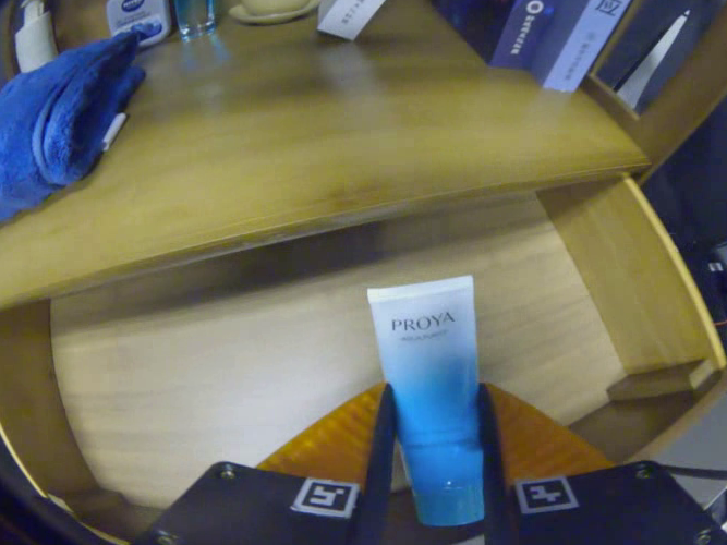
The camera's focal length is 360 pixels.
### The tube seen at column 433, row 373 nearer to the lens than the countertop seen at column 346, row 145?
Yes

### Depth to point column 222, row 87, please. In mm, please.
200mm

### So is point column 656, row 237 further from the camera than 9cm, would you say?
Yes

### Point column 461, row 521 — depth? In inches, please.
4.3in

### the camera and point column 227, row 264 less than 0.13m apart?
No

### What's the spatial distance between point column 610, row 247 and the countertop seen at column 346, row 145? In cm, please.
21.1cm

